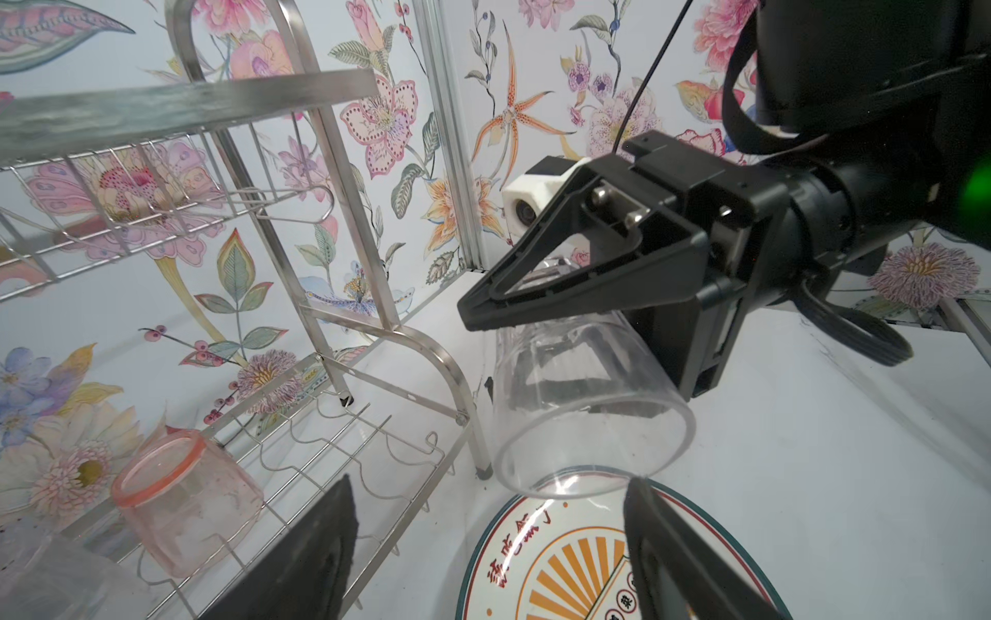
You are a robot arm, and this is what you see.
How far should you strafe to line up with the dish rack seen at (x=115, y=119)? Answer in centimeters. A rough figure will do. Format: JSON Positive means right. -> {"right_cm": -12}
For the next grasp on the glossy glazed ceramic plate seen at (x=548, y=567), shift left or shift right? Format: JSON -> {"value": "right"}
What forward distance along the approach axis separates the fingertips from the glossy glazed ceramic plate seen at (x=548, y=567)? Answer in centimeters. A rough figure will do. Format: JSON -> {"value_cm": 9}
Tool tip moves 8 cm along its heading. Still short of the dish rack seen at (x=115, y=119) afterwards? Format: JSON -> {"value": false}
